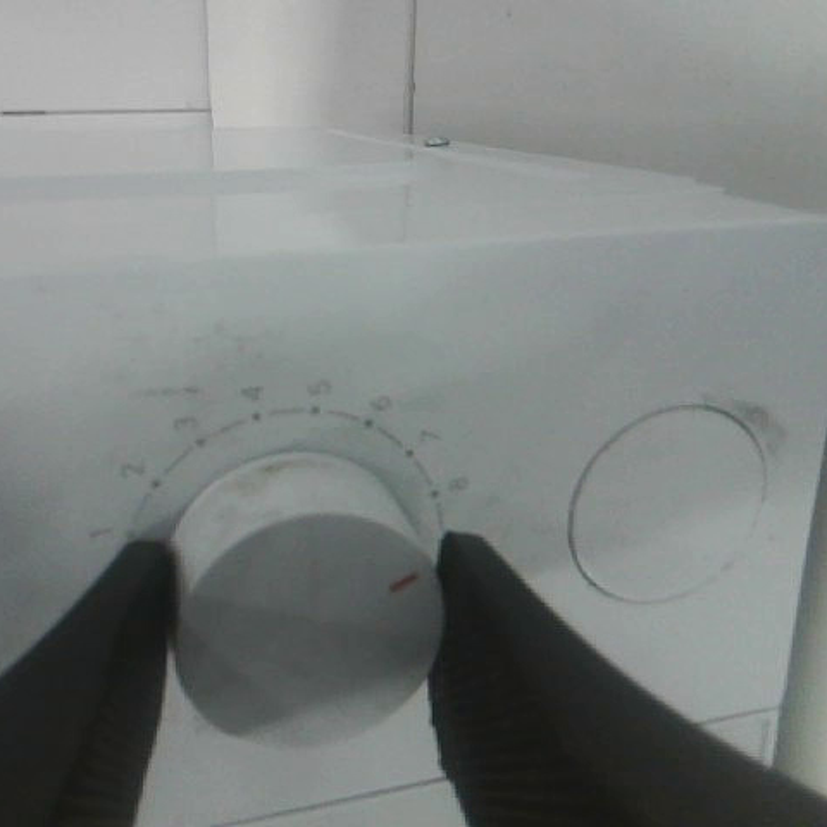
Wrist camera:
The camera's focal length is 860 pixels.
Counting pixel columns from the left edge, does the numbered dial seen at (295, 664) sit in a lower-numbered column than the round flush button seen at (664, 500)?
yes

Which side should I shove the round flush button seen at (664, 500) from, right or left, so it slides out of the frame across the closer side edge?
left

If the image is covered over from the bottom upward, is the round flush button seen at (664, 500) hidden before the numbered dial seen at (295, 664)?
no

